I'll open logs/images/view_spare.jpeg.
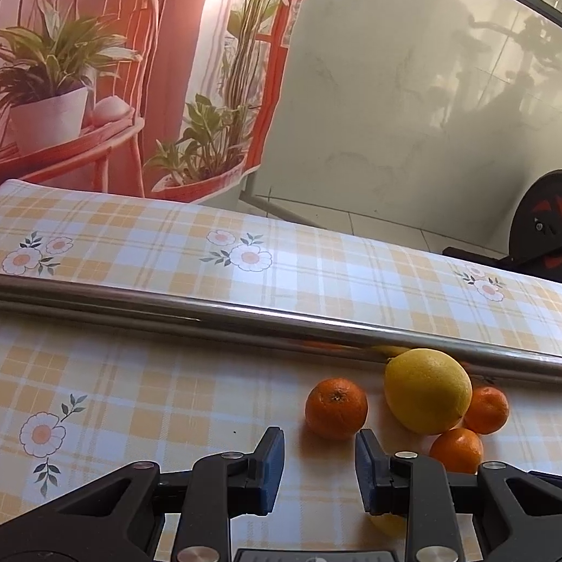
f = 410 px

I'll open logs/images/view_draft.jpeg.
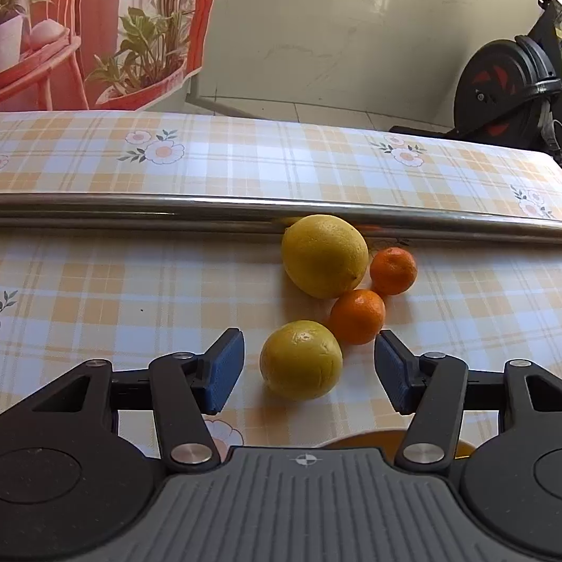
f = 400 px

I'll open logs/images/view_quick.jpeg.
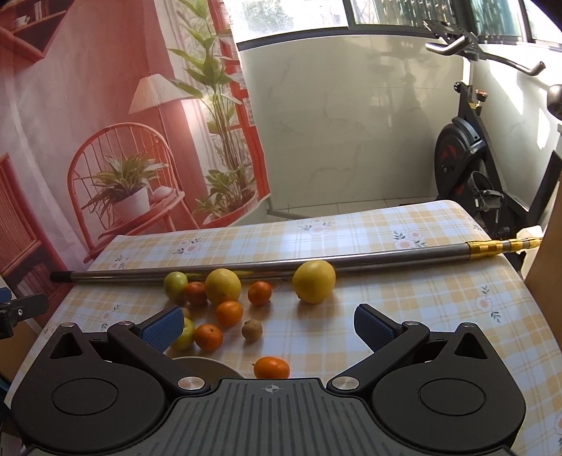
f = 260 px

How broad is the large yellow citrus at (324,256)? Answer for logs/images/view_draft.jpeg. 2.2 inches
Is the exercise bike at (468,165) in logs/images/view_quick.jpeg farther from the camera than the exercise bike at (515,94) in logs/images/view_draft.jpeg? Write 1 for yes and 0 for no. 0
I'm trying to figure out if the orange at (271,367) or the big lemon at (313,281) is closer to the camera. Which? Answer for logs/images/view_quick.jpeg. the orange
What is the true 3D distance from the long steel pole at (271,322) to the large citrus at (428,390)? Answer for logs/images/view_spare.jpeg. 4.5 inches
